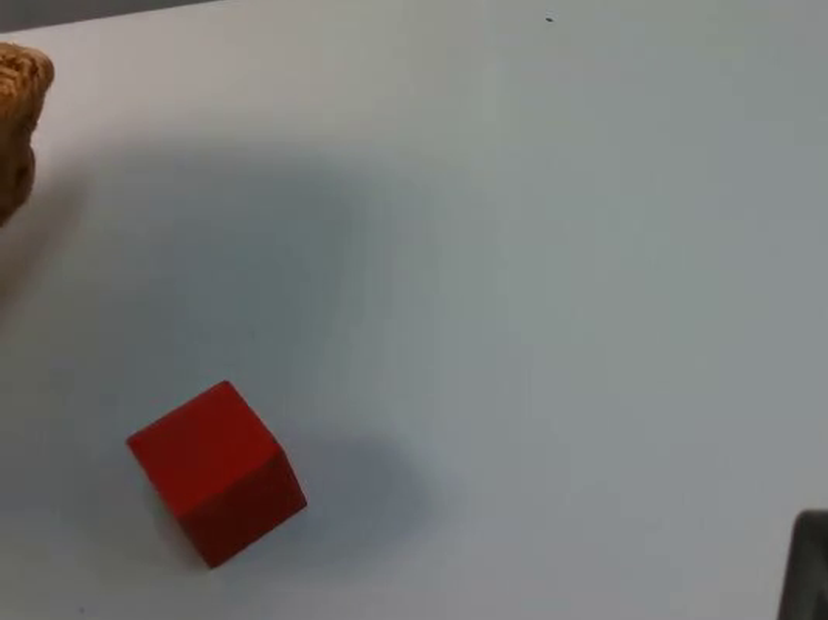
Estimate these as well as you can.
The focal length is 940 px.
Query: What's the minimum gripper opening that fits around the red cube? [cm] Tell me briefly.
Result: Close to 4.9 centimeters.
